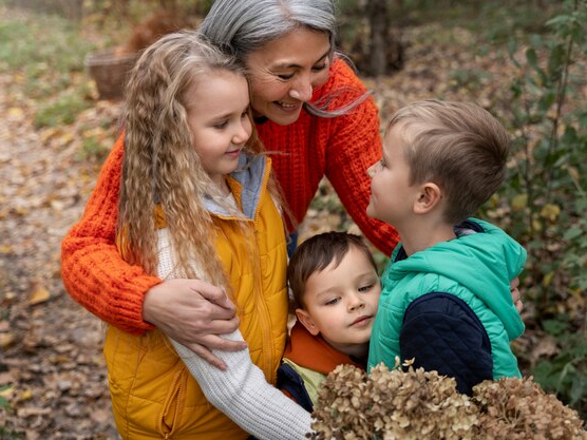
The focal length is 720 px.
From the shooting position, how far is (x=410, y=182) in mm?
2010

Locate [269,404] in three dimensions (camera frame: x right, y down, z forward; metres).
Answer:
(-0.07, 0.53, 2.05)

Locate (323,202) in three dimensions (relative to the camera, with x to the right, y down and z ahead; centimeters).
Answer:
(20, -12, 470)

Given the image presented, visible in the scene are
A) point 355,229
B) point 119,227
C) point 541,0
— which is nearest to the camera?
point 119,227

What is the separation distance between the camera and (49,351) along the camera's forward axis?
416 centimetres

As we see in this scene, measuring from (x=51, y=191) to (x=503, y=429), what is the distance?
19.0 feet

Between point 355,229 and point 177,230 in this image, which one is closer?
point 177,230

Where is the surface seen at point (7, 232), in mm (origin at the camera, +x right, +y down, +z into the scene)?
(-2278, 101, 5771)

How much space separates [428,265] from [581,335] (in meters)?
1.64

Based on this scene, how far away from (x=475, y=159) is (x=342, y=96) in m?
0.75

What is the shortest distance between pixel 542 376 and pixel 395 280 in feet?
4.33

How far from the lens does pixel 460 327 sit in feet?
5.94

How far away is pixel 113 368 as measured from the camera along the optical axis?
2.23 m

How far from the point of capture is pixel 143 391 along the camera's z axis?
216 cm

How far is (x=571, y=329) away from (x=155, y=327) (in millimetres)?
2448

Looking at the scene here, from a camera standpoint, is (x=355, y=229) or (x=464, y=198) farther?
(x=355, y=229)

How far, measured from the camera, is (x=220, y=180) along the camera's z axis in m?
2.25

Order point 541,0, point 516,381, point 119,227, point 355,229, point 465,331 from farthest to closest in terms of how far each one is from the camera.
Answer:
point 541,0 → point 355,229 → point 119,227 → point 465,331 → point 516,381

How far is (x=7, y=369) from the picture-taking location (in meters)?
3.92

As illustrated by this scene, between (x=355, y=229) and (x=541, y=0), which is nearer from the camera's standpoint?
(x=355, y=229)

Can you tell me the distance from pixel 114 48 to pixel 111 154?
8.45m

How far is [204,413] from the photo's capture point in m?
2.20

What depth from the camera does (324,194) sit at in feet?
17.7
